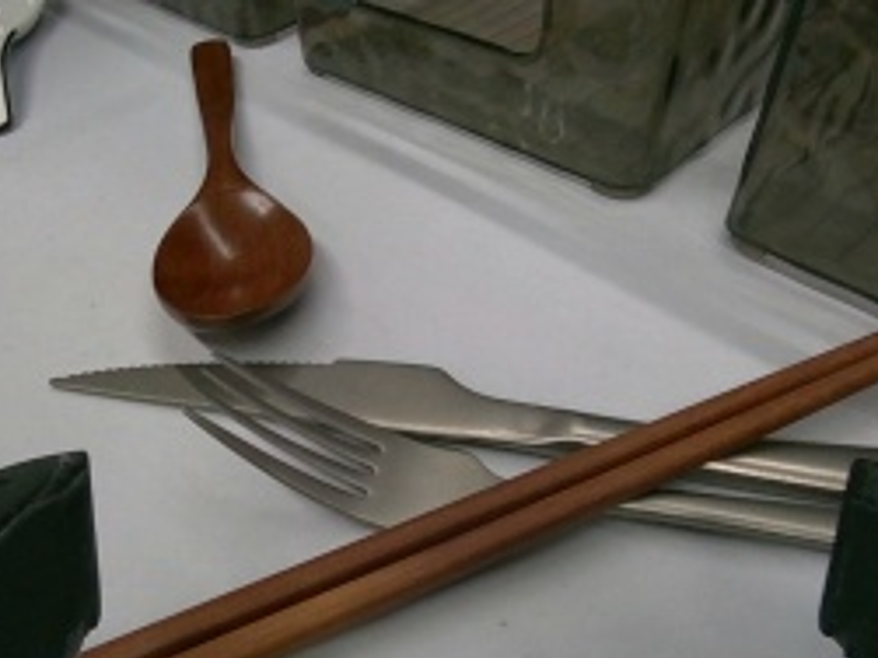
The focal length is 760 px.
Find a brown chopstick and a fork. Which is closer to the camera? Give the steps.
Brown chopstick: at (285, 610), depth ≈ 13.1 cm
Fork: at (369, 470), depth ≈ 16.0 cm
Comparison: 13.1 < 16.0
Closer: brown chopstick
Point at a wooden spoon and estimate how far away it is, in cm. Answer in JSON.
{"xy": [236, 253], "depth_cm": 19.7}
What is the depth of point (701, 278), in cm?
19.1
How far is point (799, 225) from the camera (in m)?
0.180
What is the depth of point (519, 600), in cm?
14.0
